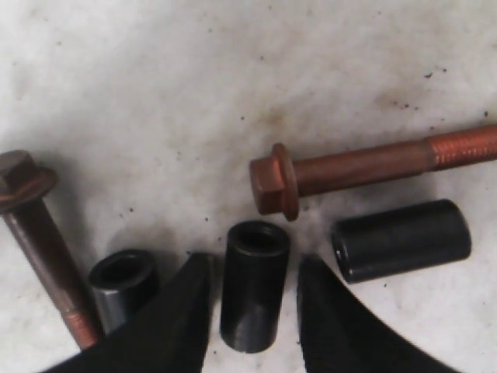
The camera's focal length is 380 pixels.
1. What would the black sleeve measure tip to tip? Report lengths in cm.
Around 3.9 cm.
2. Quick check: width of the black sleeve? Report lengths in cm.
Around 1.8 cm.
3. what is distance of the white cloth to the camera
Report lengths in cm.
Around 9.6 cm.
